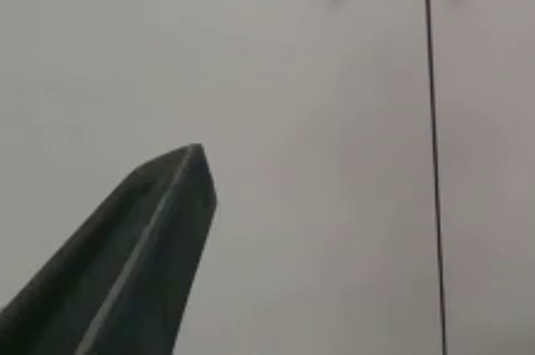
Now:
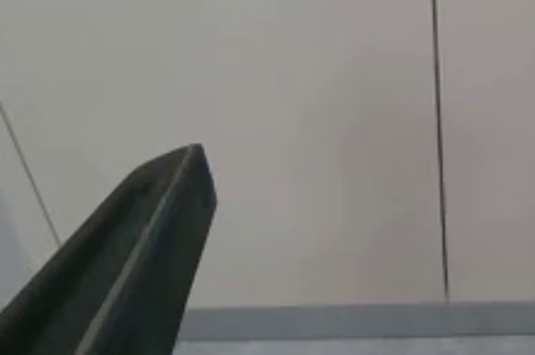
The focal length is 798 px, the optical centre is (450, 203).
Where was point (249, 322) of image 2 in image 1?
out of view
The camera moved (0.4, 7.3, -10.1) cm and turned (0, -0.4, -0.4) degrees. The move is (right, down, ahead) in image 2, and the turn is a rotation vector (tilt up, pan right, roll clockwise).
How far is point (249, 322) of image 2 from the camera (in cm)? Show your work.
Same point in image 1: out of view, so can't triangulate
Estimated depth ≈ 101.9 cm
